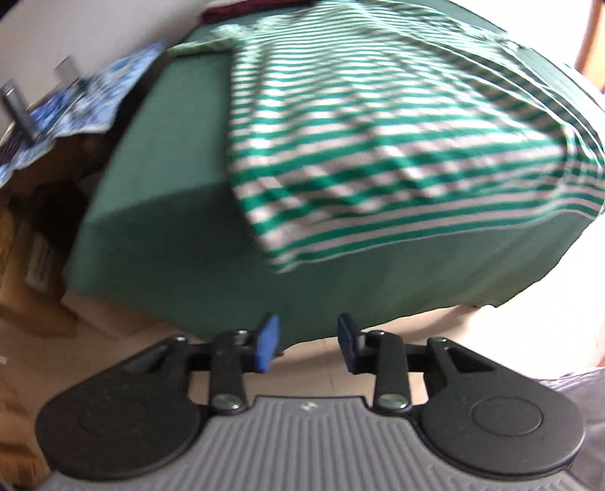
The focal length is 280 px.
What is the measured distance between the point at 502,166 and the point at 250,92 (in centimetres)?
25.1

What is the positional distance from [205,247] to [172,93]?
22.6 cm

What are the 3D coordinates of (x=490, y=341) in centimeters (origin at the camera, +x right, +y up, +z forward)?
(55.9, -28.8, 70.4)

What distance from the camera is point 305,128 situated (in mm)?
198

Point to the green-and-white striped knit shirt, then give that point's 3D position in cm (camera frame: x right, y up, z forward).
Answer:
(378, 150), at (4.7, 6.9, 18.4)

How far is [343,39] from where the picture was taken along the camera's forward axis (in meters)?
0.309

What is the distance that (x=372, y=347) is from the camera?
9.9cm

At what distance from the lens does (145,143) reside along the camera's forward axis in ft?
0.792

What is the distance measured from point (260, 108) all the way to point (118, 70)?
0.603 meters

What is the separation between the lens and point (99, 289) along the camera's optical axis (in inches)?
9.44

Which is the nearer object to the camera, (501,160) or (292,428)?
(292,428)

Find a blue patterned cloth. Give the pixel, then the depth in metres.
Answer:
(94, 98), 0.408 metres

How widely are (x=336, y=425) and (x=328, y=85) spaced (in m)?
0.265

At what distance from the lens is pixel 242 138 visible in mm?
206

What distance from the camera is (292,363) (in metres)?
0.773

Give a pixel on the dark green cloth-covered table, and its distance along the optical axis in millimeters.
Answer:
[159, 211], 205 millimeters

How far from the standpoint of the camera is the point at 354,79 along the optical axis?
0.238 meters

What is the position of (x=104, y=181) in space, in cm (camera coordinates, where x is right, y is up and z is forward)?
(-21.0, 6.8, 22.2)

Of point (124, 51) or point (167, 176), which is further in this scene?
point (124, 51)
